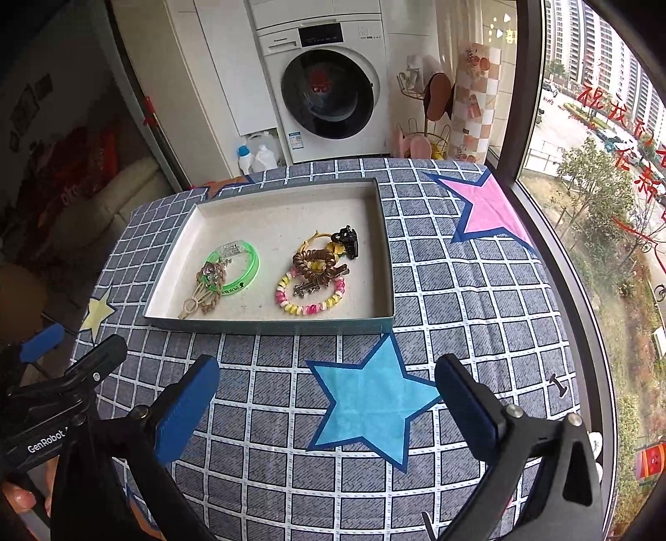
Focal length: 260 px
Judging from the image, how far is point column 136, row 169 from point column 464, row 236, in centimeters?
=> 139.8 cm.
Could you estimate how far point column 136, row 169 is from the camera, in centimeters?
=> 93.1 cm.
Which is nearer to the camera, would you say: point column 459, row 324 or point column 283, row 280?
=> Point column 459, row 324.
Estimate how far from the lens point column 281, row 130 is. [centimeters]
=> 125.6 cm.
